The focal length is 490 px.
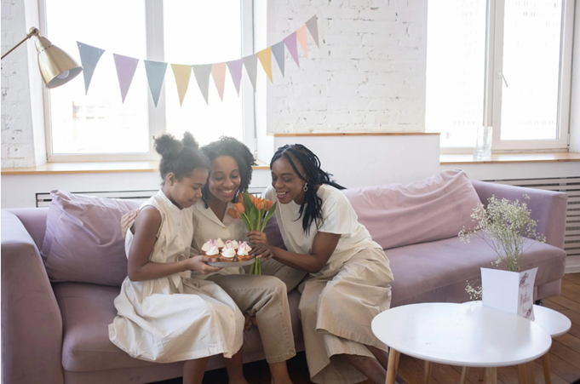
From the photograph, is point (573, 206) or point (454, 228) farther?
point (573, 206)

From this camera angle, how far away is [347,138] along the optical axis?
3088 millimetres

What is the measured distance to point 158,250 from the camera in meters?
1.75

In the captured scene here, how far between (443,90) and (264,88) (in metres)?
1.48

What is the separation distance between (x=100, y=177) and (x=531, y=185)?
9.39 ft

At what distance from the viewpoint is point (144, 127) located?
3.17 metres

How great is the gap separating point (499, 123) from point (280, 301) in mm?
2855

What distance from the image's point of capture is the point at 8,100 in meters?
2.68

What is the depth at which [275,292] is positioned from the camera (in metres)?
1.79

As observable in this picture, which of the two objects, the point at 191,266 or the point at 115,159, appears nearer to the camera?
the point at 191,266

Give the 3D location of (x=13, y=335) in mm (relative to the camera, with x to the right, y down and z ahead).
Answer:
(-862, 448, 1537)

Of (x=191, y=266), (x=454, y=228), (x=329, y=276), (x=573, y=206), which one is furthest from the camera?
(x=573, y=206)

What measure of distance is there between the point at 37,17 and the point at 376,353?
2618 millimetres

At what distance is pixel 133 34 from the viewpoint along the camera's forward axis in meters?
3.07

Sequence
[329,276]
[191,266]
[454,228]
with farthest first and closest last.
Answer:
[454,228] → [329,276] → [191,266]

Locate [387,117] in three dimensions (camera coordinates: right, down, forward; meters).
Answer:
(0.67, -0.51, 3.38)

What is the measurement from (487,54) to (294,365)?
288cm

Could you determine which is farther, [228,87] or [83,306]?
[228,87]

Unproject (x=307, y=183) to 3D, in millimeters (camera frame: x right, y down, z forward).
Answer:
(74, -35, 2049)

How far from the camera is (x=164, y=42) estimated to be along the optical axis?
312 centimetres

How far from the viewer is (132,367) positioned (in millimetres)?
1700

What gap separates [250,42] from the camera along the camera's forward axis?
3270 mm

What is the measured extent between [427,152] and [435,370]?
1609mm
